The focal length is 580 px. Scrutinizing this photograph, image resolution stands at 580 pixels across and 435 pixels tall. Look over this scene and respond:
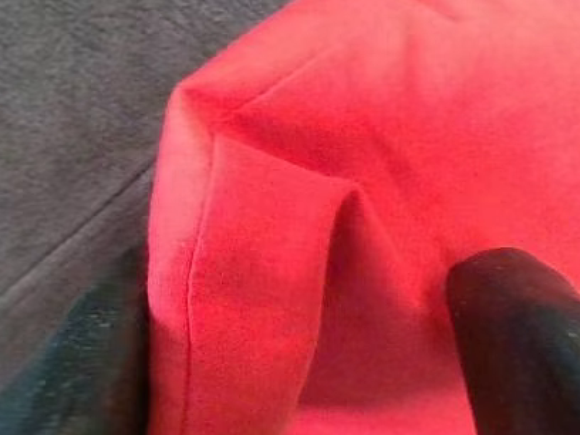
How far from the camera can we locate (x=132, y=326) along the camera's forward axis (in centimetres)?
6.4

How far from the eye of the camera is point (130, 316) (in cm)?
6.5

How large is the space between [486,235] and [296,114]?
0.047m

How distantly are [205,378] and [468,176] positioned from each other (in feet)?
0.202

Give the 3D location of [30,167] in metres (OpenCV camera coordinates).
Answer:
(-0.069, -0.013, 0.151)

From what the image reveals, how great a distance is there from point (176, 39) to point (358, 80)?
9.6 cm

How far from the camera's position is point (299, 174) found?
0.075 meters

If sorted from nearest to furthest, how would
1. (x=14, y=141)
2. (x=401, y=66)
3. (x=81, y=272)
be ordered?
1. (x=401, y=66)
2. (x=14, y=141)
3. (x=81, y=272)

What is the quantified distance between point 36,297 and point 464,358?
0.128 meters

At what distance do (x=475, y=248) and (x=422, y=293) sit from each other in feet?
0.052

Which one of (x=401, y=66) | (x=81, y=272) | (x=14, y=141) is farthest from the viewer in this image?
(x=81, y=272)

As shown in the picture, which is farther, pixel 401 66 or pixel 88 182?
pixel 88 182

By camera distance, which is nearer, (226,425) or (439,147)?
(226,425)

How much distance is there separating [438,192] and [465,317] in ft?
0.081

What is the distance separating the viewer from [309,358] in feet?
0.252

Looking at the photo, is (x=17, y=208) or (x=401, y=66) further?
(x=17, y=208)

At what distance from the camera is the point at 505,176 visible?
106 mm

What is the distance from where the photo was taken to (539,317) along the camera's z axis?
72mm

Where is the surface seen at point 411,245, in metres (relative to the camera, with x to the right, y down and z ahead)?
(0.020, 0.005, 0.098)

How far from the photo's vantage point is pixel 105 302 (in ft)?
0.220

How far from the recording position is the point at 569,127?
0.349 feet

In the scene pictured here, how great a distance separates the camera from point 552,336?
69 mm

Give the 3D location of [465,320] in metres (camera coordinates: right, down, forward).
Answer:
(0.026, 0.015, 0.085)
